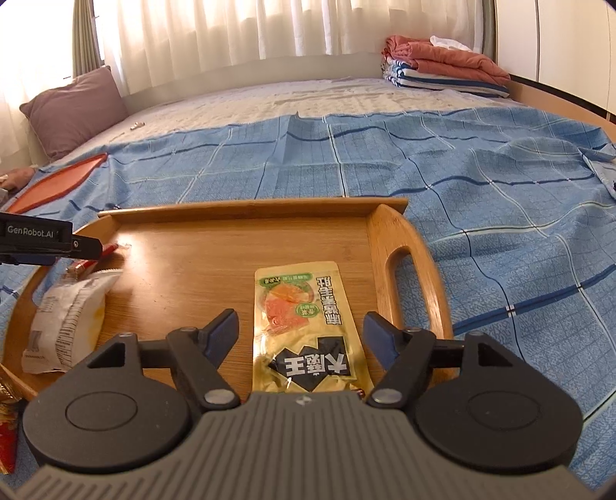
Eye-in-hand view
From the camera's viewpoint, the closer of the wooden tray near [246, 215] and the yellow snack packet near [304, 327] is the yellow snack packet.
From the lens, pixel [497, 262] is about 21 cm away.
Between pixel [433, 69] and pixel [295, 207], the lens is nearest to pixel [295, 207].
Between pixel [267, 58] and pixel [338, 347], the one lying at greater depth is pixel [267, 58].
